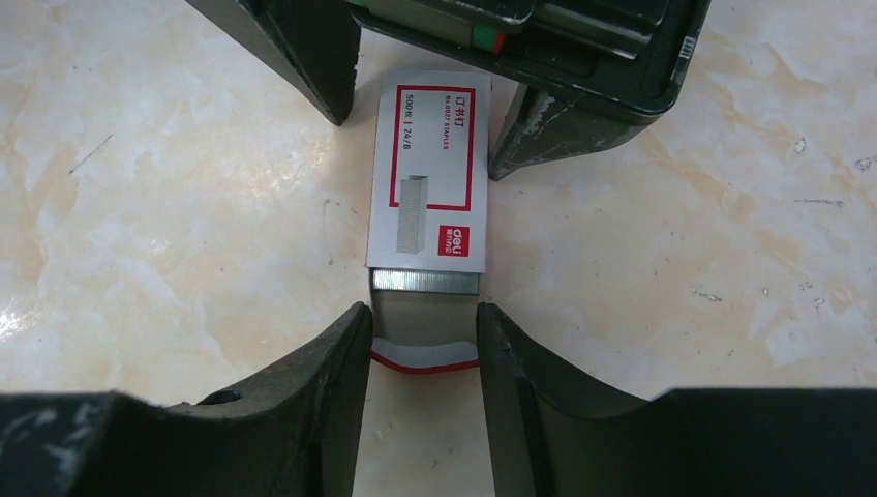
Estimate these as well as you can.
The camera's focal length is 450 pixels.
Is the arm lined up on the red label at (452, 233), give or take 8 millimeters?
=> No.
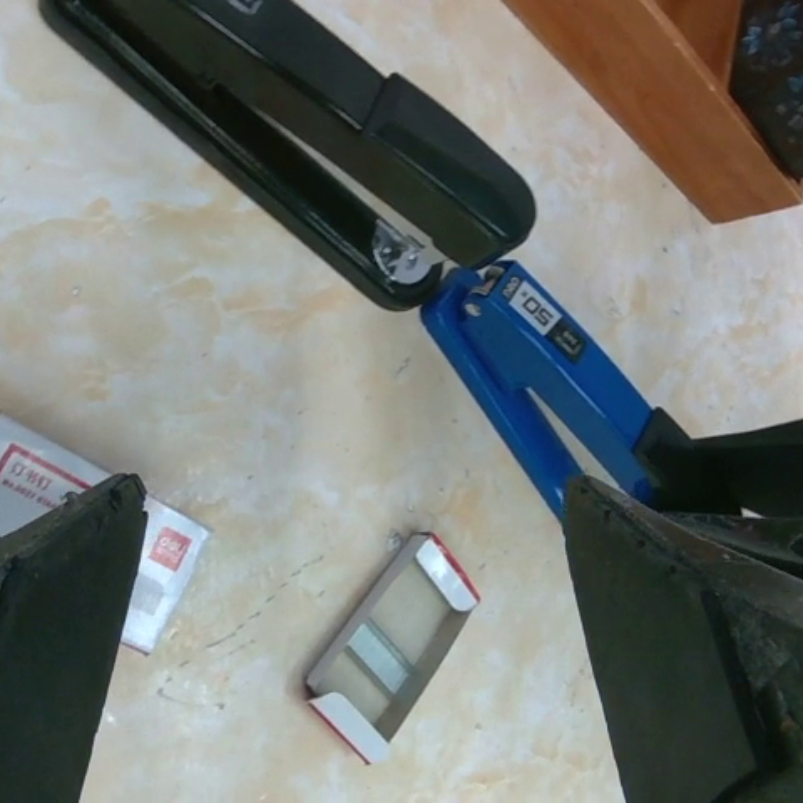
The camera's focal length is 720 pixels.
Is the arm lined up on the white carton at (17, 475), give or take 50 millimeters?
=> No.
